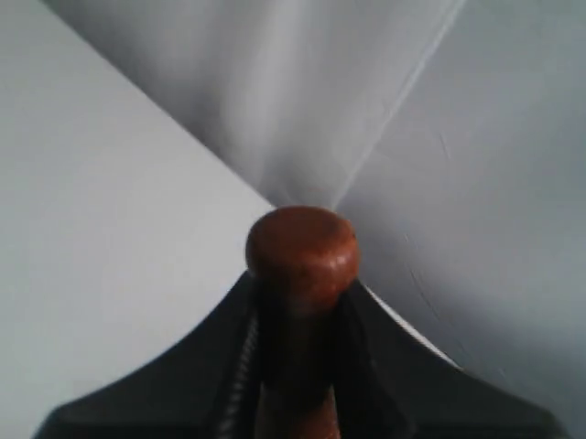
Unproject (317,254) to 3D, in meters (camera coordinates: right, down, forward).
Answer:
(0.005, 0.012, 0.100)

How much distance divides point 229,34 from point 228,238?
1.221 ft

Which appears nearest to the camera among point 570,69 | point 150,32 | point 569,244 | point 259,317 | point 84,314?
point 259,317

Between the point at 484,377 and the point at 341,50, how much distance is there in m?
0.549

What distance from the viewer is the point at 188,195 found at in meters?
0.651

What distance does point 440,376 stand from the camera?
0.068 metres

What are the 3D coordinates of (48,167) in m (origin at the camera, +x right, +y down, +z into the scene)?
(-0.314, -0.043, 0.586)

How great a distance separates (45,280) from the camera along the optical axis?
1.576ft

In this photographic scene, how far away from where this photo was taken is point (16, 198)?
21.10 inches

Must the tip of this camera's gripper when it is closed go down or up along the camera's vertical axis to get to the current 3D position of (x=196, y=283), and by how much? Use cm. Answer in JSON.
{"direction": "down", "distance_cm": 6.7}

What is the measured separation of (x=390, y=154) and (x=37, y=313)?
1.668 ft

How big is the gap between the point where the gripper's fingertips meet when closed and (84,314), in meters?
0.420

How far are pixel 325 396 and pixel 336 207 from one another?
0.733 meters

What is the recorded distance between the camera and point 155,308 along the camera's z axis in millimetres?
504

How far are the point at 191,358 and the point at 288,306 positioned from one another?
31 mm

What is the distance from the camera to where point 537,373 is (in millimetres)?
656

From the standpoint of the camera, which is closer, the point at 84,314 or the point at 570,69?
the point at 84,314

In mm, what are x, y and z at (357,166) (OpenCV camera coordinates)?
(107, -56, 739)

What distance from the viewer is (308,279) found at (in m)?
0.098

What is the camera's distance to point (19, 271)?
47.7 cm

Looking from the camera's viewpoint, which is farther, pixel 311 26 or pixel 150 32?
pixel 150 32

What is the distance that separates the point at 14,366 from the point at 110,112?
1.377ft

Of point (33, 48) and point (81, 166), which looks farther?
point (33, 48)

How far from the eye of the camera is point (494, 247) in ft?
2.119

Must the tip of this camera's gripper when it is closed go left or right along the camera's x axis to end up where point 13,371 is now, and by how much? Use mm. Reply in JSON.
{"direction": "left", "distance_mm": 251}

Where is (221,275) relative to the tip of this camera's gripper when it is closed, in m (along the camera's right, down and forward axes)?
(-0.092, 0.061, 0.452)

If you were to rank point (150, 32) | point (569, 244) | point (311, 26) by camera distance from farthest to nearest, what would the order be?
point (150, 32) → point (311, 26) → point (569, 244)
